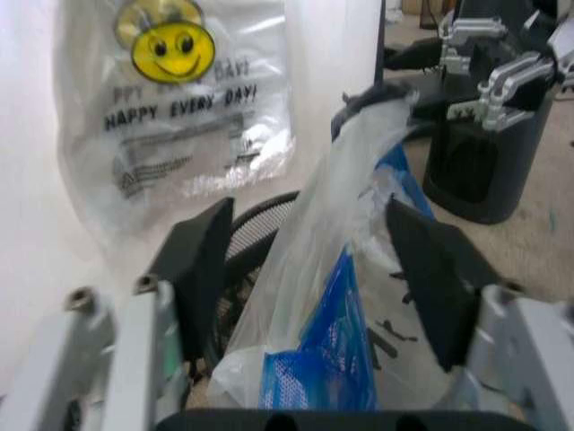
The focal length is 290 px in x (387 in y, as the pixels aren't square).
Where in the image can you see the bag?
[345, 206]

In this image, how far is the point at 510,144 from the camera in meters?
0.660

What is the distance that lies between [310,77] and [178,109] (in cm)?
28.9

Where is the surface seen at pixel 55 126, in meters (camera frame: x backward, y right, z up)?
(-0.354, -0.283, 0.082)

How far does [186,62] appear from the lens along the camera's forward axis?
0.392m

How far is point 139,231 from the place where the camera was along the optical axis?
0.454 m

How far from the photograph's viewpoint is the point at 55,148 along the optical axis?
0.361 m

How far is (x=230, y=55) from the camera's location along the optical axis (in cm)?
41.4

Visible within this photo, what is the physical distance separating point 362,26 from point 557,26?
437mm

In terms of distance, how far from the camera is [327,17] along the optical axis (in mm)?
571

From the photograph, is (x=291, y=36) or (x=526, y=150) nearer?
(x=291, y=36)

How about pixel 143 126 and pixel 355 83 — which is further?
pixel 355 83

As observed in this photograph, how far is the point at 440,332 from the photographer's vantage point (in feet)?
0.321

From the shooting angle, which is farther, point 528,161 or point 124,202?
point 528,161

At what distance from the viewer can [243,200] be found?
0.579 meters

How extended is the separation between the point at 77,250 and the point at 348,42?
57.9 centimetres

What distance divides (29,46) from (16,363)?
0.325 metres

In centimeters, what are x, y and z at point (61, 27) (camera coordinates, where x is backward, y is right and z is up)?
(-26.4, -20.5, 12.9)
